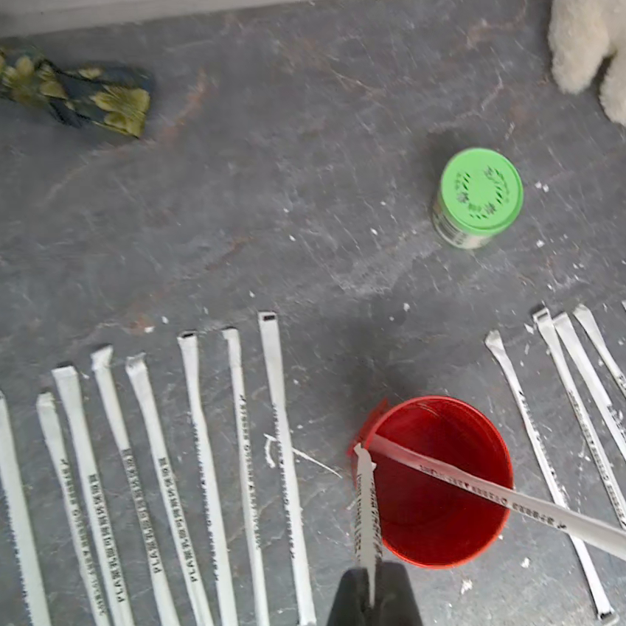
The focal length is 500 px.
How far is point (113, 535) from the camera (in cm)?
37.8
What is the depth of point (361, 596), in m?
0.085
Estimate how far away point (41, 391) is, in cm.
39.2
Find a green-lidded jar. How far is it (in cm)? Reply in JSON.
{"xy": [480, 186], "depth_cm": 40.3}
